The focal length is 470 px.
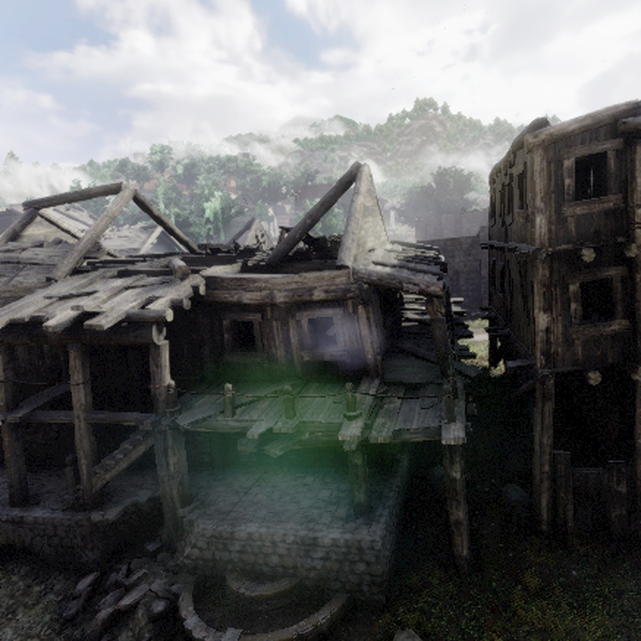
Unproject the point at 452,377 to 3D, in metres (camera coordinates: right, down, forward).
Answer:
(3.21, 1.35, 11.23)

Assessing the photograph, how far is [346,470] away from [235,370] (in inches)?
168

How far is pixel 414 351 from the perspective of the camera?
14.9 metres

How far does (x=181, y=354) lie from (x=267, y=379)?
9.02ft

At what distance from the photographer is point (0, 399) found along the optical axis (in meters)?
13.5

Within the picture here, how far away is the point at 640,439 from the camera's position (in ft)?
33.7

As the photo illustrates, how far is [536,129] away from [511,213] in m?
3.30

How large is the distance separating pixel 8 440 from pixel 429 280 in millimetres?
12009

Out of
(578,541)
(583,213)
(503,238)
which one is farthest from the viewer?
(503,238)

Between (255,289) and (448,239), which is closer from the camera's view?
(255,289)

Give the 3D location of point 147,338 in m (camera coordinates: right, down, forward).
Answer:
(-4.17, 0.37, 12.02)

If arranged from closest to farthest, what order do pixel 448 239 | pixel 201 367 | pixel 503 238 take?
1. pixel 201 367
2. pixel 503 238
3. pixel 448 239

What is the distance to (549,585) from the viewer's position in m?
10.3

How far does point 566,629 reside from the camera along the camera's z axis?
938 centimetres

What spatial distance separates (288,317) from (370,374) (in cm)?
279

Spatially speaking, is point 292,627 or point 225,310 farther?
point 225,310

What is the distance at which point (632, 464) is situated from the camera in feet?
34.5

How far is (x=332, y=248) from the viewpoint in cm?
1746

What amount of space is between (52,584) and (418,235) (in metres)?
44.8

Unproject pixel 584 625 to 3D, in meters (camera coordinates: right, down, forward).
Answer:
(5.16, 5.90, 9.21)

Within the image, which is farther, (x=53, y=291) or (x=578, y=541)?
(x=53, y=291)

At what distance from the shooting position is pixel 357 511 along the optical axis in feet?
37.4

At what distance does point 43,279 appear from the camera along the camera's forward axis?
1560cm
